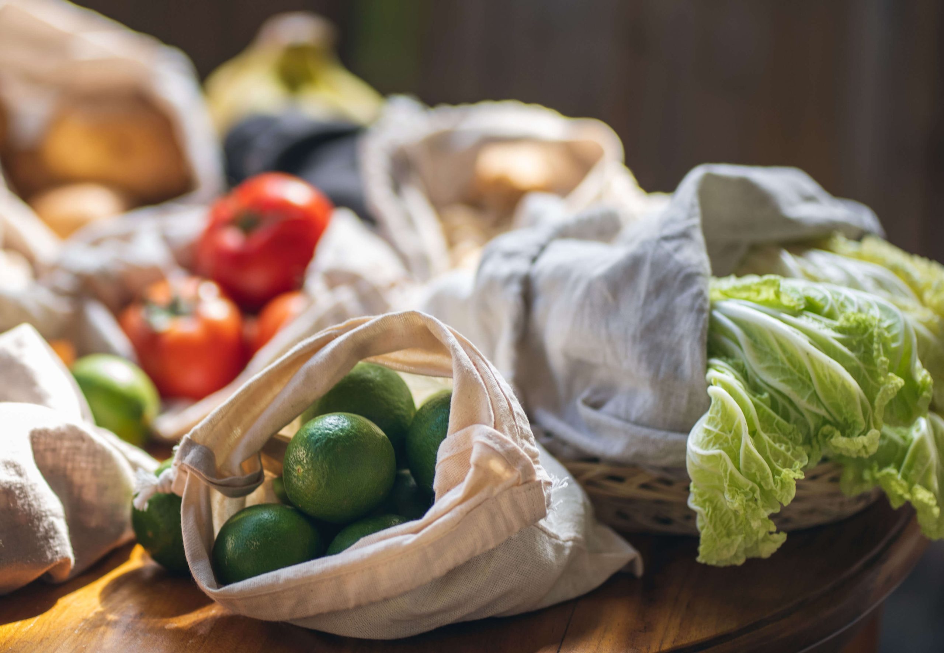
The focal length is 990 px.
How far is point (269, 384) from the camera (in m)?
0.476
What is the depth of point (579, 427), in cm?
53.6
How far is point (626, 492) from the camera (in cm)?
51.9
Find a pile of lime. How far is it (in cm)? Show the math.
Location: (340, 476)
Edges: (221, 581), (447, 391)
Size in pixels = √((447 - 221)² + (581 - 391)²) = 295 px
True size ≈ 13.4 cm
Depth = focal length × true size / size in pixels = 990 × 13.4 / 295 = 45.0 cm
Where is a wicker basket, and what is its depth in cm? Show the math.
Location: (672, 508)
Edges: (576, 480), (870, 503)
Size in pixels = √((870 - 576)² + (503 - 480)²) = 295 px
True size ≈ 15.6 cm
Depth = focal length × true size / size in pixels = 990 × 15.6 / 295 = 52.4 cm
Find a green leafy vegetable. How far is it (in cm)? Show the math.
Location: (792, 400)
Edges: (698, 559), (863, 292)
Size in pixels = √((863 - 698)² + (559 - 292)²) = 314 px
True size ≈ 14.7 cm
Depth = focal length × true size / size in pixels = 990 × 14.7 / 314 = 46.3 cm
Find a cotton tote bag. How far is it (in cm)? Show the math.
Location: (427, 558)
Edges: (179, 452), (635, 554)
Size in pixels = √((635 - 179)² + (554 - 452)²) = 467 px
True size ≈ 20.7 cm
Depth = focal length × true size / size in pixels = 990 × 20.7 / 467 = 43.9 cm
